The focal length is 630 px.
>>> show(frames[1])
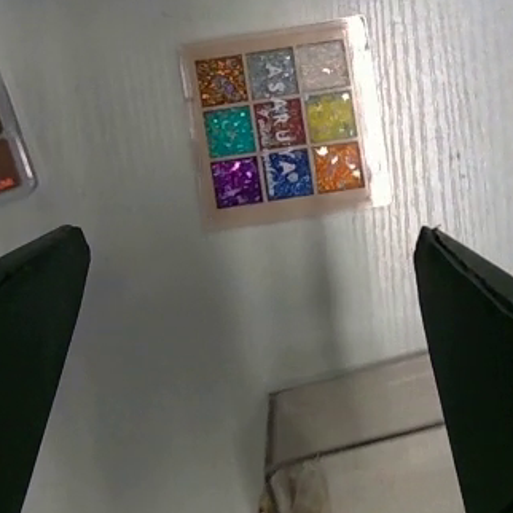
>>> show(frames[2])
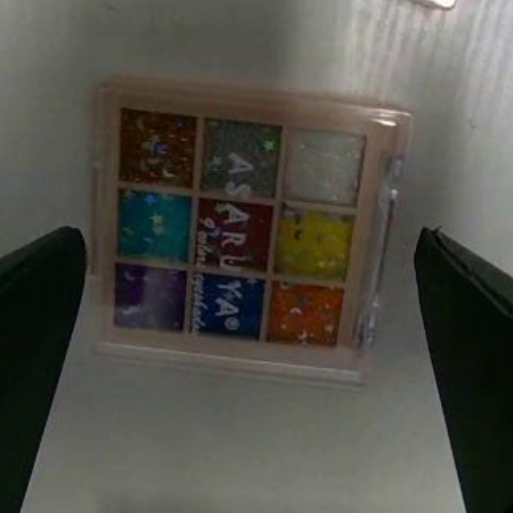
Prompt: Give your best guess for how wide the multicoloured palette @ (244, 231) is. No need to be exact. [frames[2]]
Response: It measures about 70 mm.

